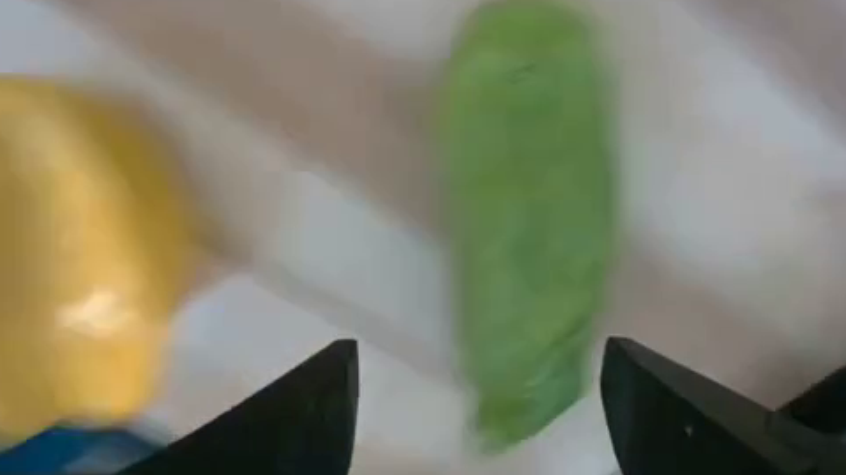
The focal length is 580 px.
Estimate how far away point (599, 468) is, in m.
0.23
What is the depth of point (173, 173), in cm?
16.9
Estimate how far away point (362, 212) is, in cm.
17.2
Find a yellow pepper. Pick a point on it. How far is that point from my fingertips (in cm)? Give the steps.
Where the fingertips would meet: pixel (485, 364), depth ≈ 10.9 cm
Yellow pepper: pixel (25, 255), depth ≈ 13.9 cm
Ahead = object depth - fingertip depth = 13.9 - 10.9 = 3.0 cm
Right of the fingertips ≈ -11.0 cm
Down from the fingertips ≈ -2.1 cm
Straight-line distance = √(ahead² + right² + down²) = √(3.0² + (-11.0)² + (-2.1)²) = 11.6 cm
